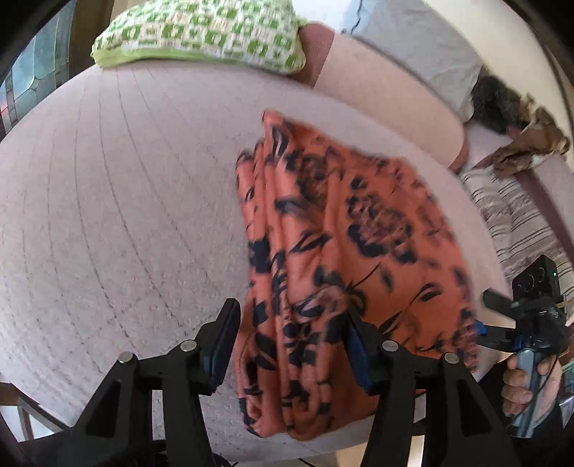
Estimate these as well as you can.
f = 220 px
1. Please report the distance between the lens and pixel (x=404, y=380). Tell me briefly.
I'd estimate 5.3 centimetres.
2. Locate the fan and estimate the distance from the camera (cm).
The camera can't see the fan from here.
3. Locate a pale quilted sofa seat and estimate the distance from the camera (cm).
(x=108, y=216), 12.6 centimetres
4. Tell me how far into the scene pixel (x=253, y=328) sits, measured from the camera. Tell me briefly.
11.2 centimetres from the camera.
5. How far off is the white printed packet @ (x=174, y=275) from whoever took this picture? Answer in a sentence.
The camera can't see the white printed packet from here.
